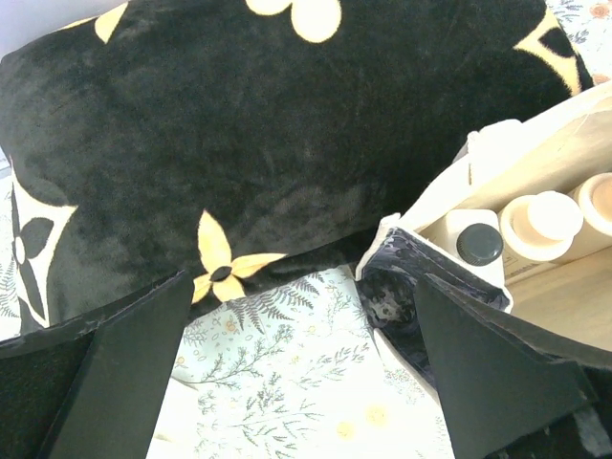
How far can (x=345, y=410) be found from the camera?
0.446 meters

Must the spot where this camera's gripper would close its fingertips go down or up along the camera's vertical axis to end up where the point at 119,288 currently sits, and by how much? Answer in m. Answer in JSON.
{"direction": "down", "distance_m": 0.031}

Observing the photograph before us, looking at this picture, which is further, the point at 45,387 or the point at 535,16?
the point at 535,16

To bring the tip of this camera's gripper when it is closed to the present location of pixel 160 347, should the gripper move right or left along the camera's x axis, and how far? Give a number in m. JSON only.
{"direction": "left", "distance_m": 0.045}

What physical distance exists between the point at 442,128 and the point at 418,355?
0.649 ft

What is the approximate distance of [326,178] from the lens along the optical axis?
0.333 meters

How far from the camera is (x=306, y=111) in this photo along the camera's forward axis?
1.014 feet

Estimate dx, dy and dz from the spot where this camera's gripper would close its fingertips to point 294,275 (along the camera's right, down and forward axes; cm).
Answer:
(-1.3, 2.7, 26.7)

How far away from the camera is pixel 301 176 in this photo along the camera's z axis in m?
0.329

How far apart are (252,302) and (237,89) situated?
0.936ft

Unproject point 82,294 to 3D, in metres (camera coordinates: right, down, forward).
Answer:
(-0.207, 0.054, 0.338)

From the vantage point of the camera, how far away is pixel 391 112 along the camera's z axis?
31.6cm

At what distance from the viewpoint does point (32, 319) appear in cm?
36.2

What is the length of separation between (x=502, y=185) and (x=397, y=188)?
3.69 inches

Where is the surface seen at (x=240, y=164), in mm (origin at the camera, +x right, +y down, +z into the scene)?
(-58, -59, 317)

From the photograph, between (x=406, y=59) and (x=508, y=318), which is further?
(x=406, y=59)

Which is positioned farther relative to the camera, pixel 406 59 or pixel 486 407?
pixel 406 59

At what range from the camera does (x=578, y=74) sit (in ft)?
1.116

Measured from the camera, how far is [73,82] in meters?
0.321

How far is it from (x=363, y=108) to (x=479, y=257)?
158mm

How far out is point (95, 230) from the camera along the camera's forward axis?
31.8 cm

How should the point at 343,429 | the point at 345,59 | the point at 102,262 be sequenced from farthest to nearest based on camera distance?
the point at 343,429 > the point at 102,262 > the point at 345,59

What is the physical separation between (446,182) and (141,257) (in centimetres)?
26.5

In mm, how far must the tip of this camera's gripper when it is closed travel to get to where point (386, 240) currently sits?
101

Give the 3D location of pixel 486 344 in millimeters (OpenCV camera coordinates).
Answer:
(43, 27, 90)

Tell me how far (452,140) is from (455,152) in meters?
0.013

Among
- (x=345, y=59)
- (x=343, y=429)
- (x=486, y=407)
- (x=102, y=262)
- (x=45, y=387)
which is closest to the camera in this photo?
(x=45, y=387)
